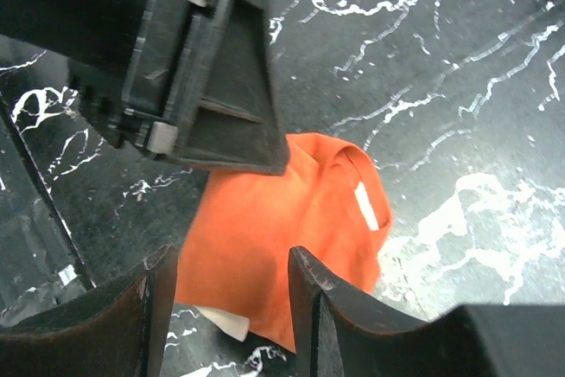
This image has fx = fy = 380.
**Question:** how far left-right is the orange cloth located at (266,214) relative to the hand
Give it in centimetres.
**Answer:** Close to 1.6 cm to the right.

**Question:** The orange cloth located at (266,214) is how far from the camera in centimetres?
**Answer:** The camera is 17.9 cm from the orange cloth located at (266,214).

